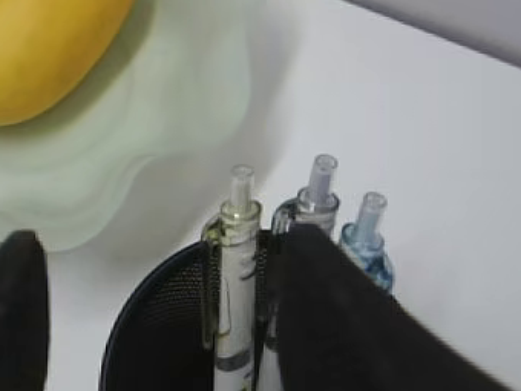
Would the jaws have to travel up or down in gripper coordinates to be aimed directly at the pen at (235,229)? Move the gripper down.
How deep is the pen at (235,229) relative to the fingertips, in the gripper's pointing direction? Estimated 5.6 centimetres.
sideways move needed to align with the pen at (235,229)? About 1.8 centimetres to the right.
